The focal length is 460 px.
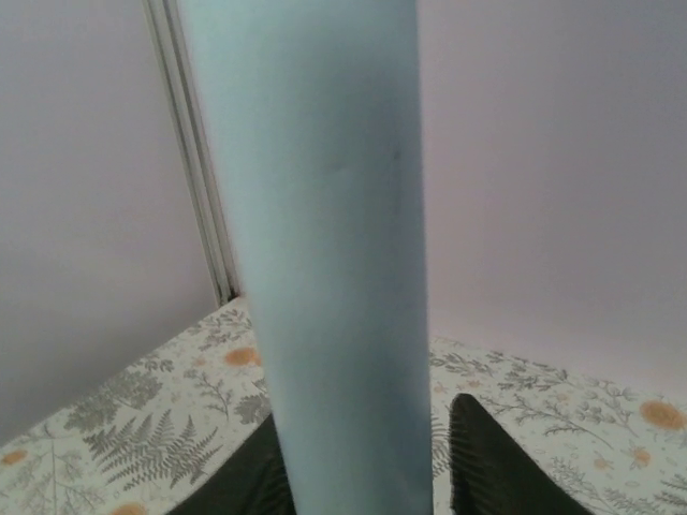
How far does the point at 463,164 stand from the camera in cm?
49.5

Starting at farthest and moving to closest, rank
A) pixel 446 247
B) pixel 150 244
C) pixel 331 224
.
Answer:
pixel 150 244 > pixel 446 247 > pixel 331 224

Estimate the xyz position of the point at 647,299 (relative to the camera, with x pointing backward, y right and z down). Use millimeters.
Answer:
(-439, 305, 43)

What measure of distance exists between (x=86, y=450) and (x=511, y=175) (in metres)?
0.530

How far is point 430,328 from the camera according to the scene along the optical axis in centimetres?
61.5

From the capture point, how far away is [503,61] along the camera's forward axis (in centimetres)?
42.9

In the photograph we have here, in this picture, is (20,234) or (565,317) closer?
(565,317)

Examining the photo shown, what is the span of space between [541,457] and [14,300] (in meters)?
0.600

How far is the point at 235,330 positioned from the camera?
0.676 meters

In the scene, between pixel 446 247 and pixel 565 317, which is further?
pixel 446 247

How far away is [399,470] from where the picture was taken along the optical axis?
7.5cm

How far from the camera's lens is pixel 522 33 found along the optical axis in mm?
411

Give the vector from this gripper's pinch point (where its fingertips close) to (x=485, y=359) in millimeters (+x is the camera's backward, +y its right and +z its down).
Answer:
(-464, 168, 92)

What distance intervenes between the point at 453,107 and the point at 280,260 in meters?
0.458

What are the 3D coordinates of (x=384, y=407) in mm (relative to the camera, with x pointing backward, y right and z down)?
(-71, 6, 23)

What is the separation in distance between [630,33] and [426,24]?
0.187 m

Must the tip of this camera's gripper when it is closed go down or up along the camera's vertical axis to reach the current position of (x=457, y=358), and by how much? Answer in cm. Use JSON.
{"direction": "down", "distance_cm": 9.2}

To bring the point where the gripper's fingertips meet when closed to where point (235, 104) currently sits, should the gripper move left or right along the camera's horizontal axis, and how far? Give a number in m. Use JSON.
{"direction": "left", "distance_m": 0.022}

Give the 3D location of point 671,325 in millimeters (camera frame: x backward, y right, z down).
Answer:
(-436, 329, 68)

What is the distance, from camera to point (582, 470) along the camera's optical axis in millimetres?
403

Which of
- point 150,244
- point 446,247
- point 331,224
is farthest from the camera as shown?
point 150,244

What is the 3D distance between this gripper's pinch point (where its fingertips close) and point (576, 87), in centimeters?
41.4

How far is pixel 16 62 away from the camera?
52.2cm

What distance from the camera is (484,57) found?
0.438 m

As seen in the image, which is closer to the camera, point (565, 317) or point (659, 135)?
point (659, 135)

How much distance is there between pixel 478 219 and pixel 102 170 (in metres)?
0.480

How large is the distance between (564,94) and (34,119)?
1.865 ft
